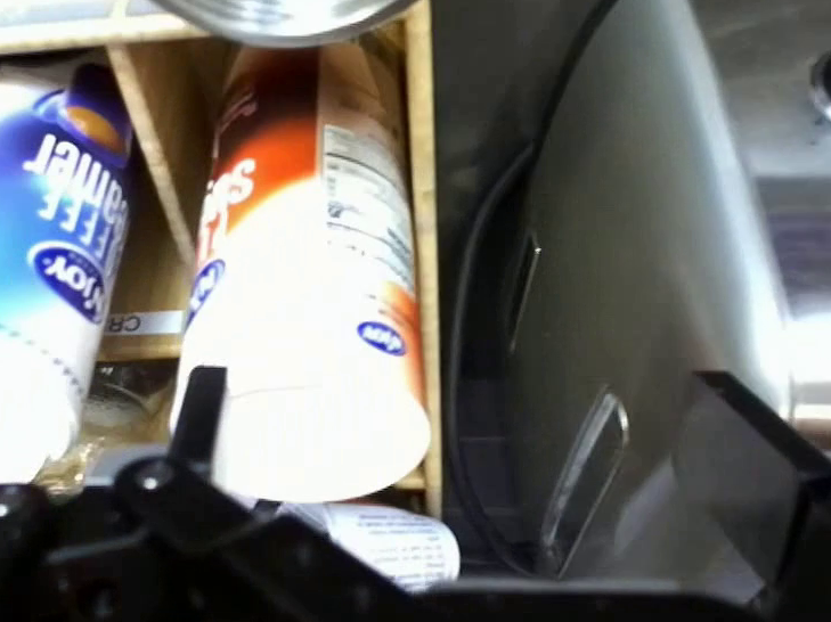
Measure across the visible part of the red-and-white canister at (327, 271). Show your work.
Actual span ≈ 6.9 cm
Endpoints: (193, 284), (414, 264)
Apparent span = sqrt((414 - 193)^2 + (284 - 264)^2) = 222 px
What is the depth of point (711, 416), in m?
0.15
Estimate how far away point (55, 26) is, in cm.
26.4
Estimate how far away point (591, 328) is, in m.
0.30
